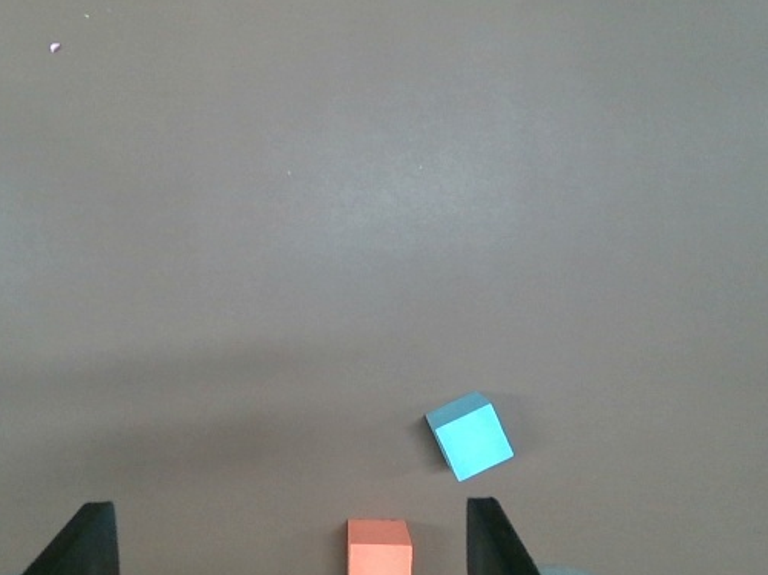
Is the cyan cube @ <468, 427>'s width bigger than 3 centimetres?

yes

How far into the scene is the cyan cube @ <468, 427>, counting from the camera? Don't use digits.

fifty-eight centimetres

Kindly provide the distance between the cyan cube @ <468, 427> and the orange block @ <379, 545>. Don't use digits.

fifteen centimetres

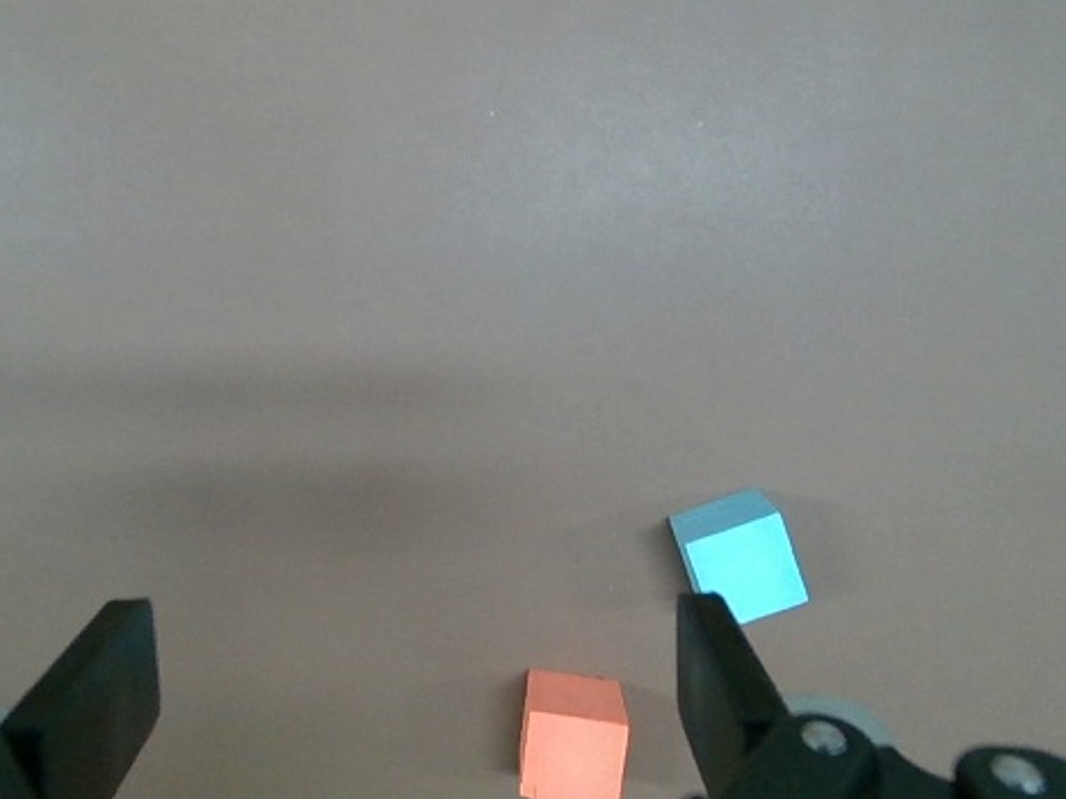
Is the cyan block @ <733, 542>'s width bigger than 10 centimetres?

no

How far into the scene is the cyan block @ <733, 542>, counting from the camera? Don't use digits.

fifty-four centimetres

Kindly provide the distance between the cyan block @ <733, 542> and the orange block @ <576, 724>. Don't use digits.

fifteen centimetres

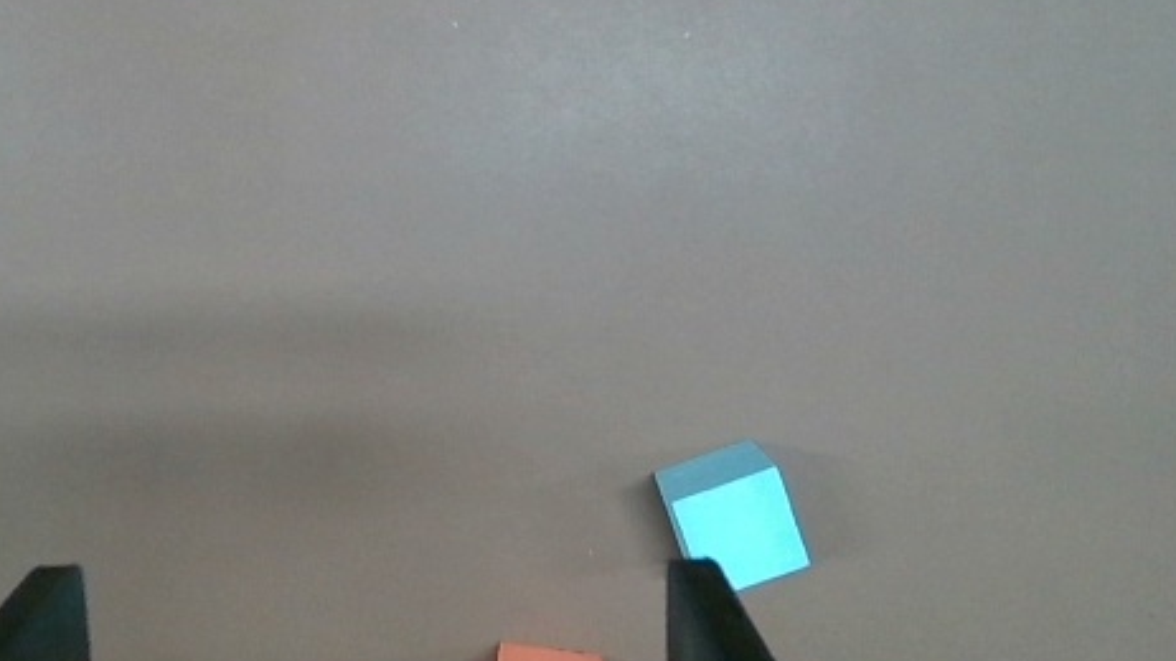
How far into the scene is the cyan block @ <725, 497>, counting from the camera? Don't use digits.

fifty-four centimetres

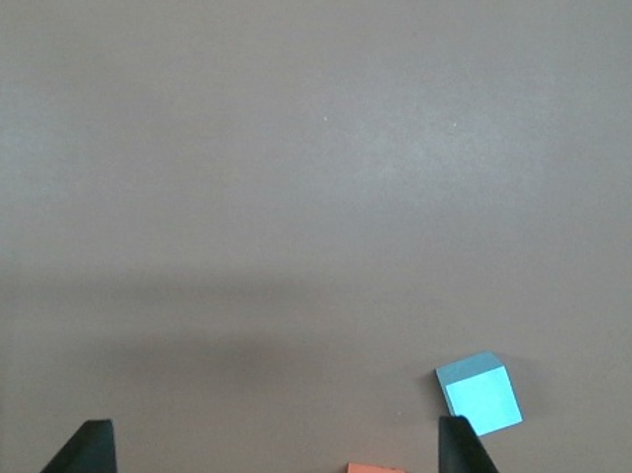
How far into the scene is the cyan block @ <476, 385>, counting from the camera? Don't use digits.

fifty-three centimetres

